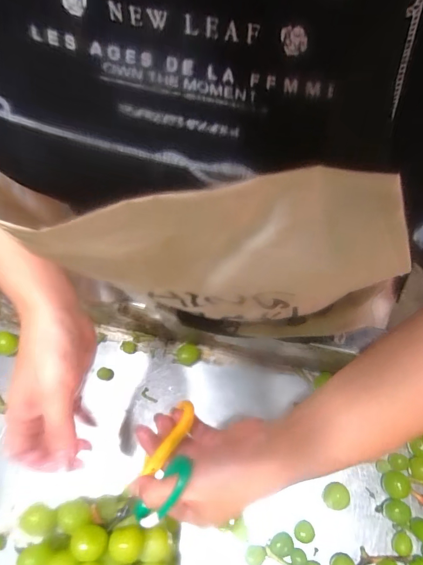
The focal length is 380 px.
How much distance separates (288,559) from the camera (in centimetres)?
32.9

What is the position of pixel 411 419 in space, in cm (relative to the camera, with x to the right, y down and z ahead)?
(11.7, 8.1, 20.4)

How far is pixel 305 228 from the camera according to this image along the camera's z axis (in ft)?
0.48

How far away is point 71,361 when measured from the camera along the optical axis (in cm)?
26.9

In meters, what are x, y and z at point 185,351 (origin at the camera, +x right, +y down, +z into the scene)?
(-0.028, 0.083, 0.429)

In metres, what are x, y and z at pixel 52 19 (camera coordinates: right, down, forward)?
(-0.057, -0.093, 0.161)

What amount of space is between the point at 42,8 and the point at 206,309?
0.480ft

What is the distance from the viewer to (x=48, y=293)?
27.9 centimetres

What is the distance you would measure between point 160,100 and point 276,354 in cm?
29.0

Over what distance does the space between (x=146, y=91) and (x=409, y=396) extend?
20.5 cm

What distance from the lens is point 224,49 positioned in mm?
148

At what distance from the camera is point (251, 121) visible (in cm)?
15.3

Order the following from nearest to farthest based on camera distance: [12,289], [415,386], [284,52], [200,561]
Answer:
[284,52] → [415,386] → [12,289] → [200,561]

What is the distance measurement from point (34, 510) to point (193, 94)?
332 millimetres

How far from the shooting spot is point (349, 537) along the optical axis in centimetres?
33.7

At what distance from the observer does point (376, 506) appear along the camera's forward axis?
351 mm

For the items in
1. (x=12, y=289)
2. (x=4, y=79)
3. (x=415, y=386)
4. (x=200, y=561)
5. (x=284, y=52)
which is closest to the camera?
(x=284, y=52)

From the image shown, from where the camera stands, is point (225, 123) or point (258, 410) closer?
point (225, 123)

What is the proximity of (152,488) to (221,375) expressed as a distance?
7.80 inches

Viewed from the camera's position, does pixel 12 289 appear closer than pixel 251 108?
No

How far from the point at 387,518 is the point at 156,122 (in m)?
0.40

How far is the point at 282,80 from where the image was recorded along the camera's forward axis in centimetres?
14.4

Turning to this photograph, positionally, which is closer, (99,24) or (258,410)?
(99,24)
